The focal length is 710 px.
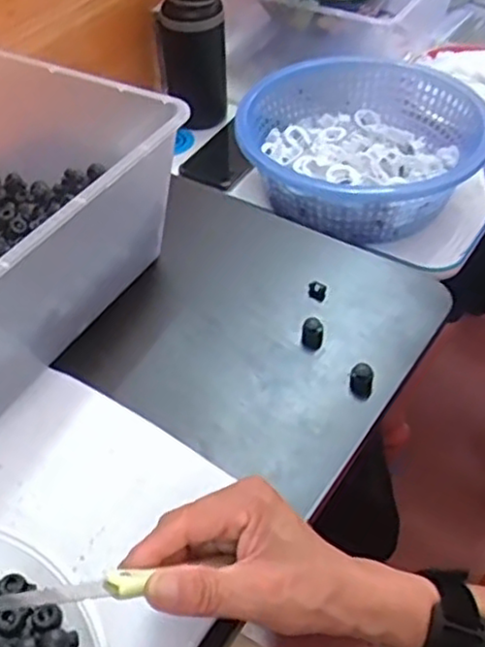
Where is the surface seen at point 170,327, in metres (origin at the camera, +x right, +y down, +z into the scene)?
(-0.062, 0.003, 0.608)

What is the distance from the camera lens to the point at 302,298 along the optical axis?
61.6cm

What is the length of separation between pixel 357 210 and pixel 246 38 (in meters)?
0.399

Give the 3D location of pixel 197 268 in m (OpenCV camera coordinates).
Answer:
(-0.041, -0.050, 0.639)

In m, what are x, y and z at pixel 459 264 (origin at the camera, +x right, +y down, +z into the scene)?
(0.246, -0.068, 0.828)

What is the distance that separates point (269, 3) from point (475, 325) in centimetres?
79.9

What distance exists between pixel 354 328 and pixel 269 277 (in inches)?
3.35

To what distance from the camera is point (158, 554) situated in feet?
1.267

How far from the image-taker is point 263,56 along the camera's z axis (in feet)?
3.383

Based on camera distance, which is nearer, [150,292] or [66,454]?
[66,454]

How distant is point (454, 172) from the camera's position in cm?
78.6

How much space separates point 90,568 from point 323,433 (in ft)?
0.616

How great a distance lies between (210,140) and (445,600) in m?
0.725

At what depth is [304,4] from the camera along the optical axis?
87.6 cm

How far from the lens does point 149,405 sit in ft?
1.734

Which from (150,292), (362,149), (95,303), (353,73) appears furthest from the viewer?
(353,73)

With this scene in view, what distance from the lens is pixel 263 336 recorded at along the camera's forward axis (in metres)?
0.587

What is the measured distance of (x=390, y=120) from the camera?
0.926 m

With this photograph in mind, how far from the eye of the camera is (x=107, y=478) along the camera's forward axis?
1.590 ft

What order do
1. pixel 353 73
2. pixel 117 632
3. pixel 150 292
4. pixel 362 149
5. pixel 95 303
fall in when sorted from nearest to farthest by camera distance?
pixel 117 632
pixel 95 303
pixel 150 292
pixel 362 149
pixel 353 73

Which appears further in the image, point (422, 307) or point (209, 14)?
point (209, 14)

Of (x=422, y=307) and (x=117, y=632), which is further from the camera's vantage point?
(x=422, y=307)

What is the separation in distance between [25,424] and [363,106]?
627 millimetres
